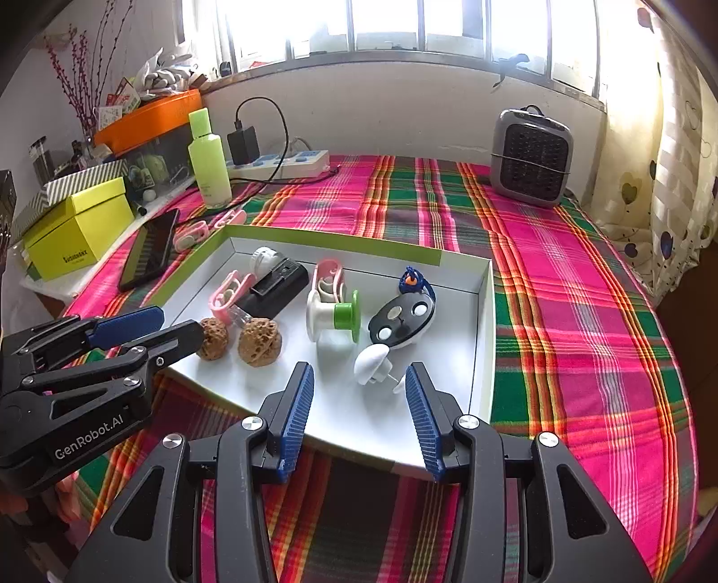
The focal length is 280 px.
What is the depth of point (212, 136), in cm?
29.9
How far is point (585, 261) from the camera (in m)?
0.24
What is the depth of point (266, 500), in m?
0.11
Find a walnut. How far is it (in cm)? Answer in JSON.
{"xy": [260, 341], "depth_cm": 15.8}
